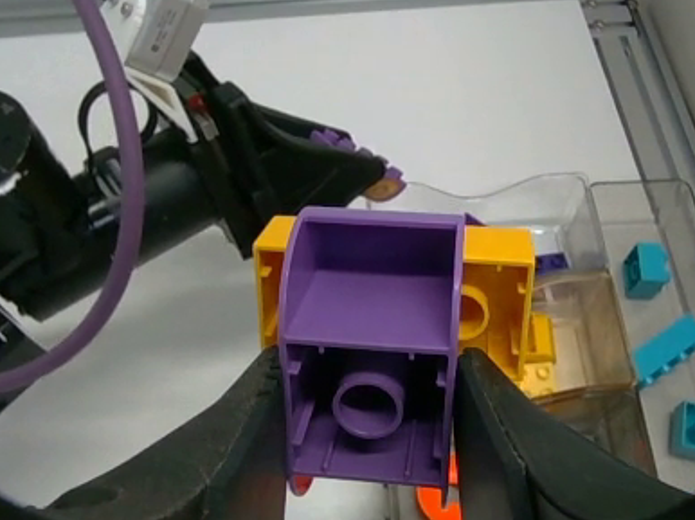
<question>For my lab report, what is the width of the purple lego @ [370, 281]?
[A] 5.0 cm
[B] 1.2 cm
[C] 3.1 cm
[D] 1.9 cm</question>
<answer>C</answer>
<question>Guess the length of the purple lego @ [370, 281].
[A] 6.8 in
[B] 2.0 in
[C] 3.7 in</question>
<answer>B</answer>
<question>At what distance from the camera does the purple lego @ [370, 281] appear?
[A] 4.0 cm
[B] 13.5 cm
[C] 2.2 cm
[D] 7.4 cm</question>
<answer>B</answer>
